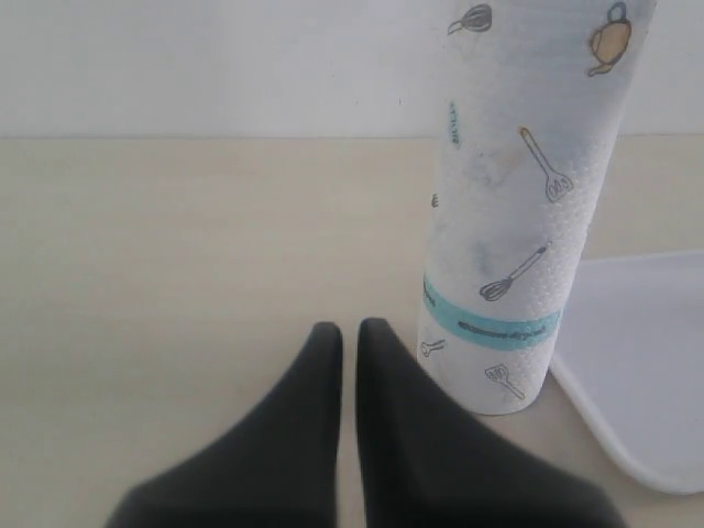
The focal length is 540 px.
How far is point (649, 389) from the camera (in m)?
0.342
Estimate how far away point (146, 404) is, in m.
0.327
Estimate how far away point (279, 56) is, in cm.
61.3
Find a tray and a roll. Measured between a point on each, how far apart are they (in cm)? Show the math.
Tray: pixel (649, 363), depth ≈ 36.1 cm
Roll: pixel (517, 198), depth ≈ 24.5 cm
Offset across the image ≈ 15.8 cm
Depth offset = 36.1 - 24.5 = 11.6 cm
Straight-line distance = sqrt(offset across the image^2 + depth offset^2) = sqrt(15.8^2 + 11.6^2) = 19.6 cm
